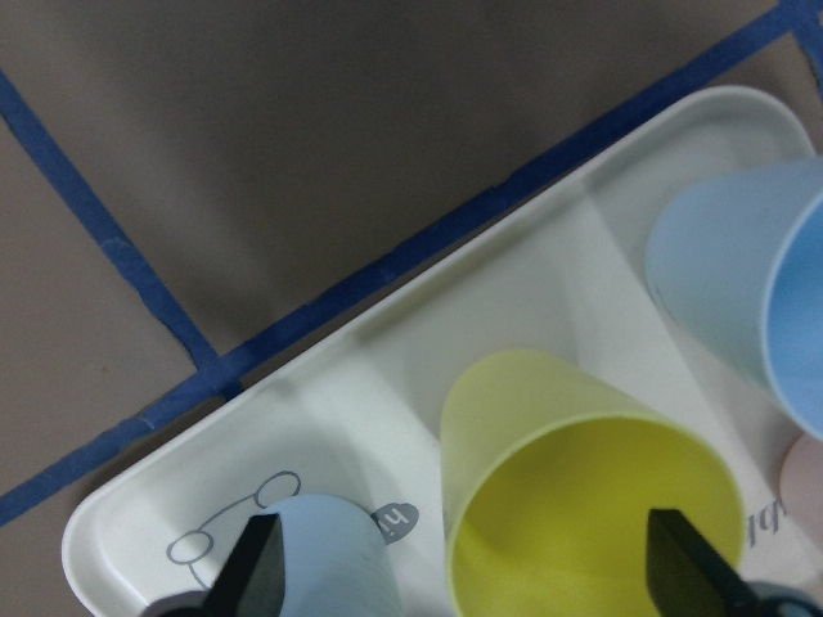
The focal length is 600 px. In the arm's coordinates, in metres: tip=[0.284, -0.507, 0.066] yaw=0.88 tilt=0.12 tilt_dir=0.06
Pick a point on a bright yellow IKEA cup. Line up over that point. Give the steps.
Bright yellow IKEA cup: at (558, 463)
Going straight down, the gripper lands at: (434, 427)
Error right in the image ≈ 0.042 m
Error up in the image ≈ -0.009 m
Image right, in the arm's axes = (cos(yaw), sin(yaw)) = (cos(0.88), sin(0.88)) = (0.637, 0.771)
Image up, in the arm's axes = (-sin(yaw), cos(yaw)) = (-0.771, 0.637)
Move = error right × image right + error up × image up = 0.042 × (0.637, 0.771) + (-0.009) × (-0.771, 0.637) = (0.034, 0.027) m
New position = tip + move = (0.284, -0.507) + (0.034, 0.027) = (0.318, -0.480) m
Distance to move = √(0.034² + 0.027²) = 0.043 m
Lined up before moving (within 0.02 m)? 0.043 ≥ 0.02, so no
